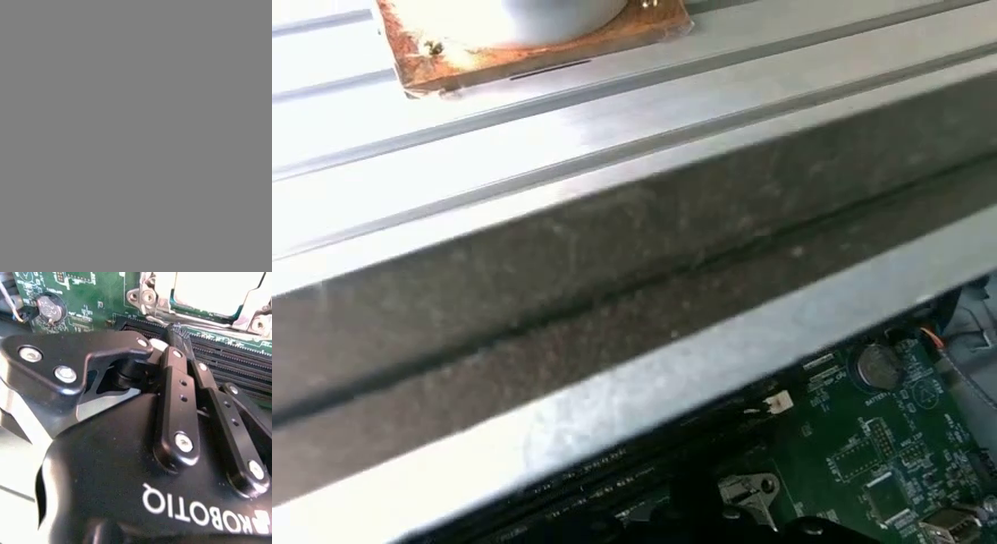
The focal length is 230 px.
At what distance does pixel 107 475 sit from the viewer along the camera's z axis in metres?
0.053

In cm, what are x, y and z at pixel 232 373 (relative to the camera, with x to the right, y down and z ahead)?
(7.1, -2.5, 16.3)

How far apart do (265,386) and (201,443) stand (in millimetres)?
117

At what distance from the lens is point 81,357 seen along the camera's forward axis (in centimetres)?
7.9

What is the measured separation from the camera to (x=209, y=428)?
81mm

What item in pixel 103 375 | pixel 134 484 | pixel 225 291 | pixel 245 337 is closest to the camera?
pixel 134 484

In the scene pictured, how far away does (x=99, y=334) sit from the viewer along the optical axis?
0.308ft

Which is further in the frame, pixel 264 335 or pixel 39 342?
pixel 264 335

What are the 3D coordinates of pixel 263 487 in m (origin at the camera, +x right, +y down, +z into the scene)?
(0.036, 0.022, 0.061)

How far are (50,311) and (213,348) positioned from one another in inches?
5.00

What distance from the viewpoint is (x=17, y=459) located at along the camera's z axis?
14.4cm

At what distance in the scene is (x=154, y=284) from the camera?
0.134m

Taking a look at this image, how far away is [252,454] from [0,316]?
0.255 meters

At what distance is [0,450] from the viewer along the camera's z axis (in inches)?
5.81

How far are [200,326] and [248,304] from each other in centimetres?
3.3

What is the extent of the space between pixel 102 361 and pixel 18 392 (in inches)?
1.29

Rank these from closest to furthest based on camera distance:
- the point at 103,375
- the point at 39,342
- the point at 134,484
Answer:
the point at 134,484, the point at 39,342, the point at 103,375

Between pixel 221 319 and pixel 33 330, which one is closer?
pixel 221 319

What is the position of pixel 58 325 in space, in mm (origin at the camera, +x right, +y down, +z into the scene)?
(-65, -70, 192)

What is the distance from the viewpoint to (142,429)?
0.220ft

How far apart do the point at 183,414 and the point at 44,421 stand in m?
0.042

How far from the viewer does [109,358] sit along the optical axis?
0.302ft

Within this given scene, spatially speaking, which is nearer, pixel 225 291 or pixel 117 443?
pixel 117 443
